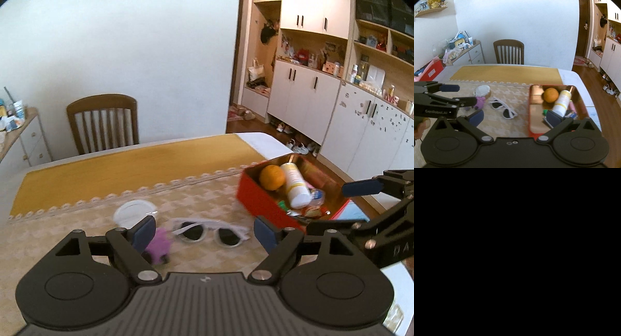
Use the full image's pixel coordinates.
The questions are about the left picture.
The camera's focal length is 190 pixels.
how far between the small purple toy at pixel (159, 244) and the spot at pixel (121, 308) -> 22.1 cm
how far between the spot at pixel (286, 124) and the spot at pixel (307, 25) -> 135.0 cm
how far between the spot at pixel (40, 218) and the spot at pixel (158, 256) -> 28.1 cm
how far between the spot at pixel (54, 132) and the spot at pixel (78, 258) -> 122.6 cm
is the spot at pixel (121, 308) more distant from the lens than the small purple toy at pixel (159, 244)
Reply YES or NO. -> NO
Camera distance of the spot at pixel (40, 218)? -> 28.5 cm
